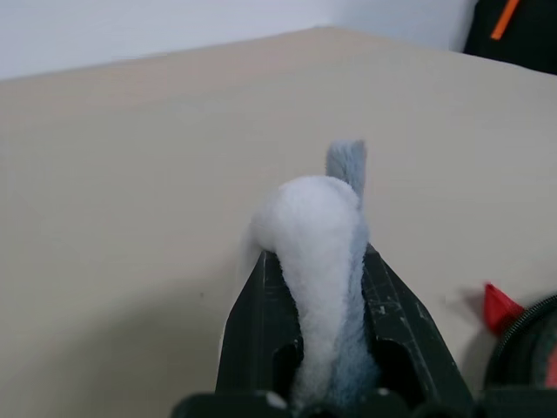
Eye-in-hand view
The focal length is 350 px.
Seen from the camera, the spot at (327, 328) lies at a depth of 6 centimetres.
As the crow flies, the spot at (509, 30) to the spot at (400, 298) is 104 centimetres.
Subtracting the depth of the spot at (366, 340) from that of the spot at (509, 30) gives 76 centimetres.
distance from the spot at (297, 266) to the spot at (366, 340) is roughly 2 centimetres
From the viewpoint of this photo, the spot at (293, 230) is 7 centimetres away.
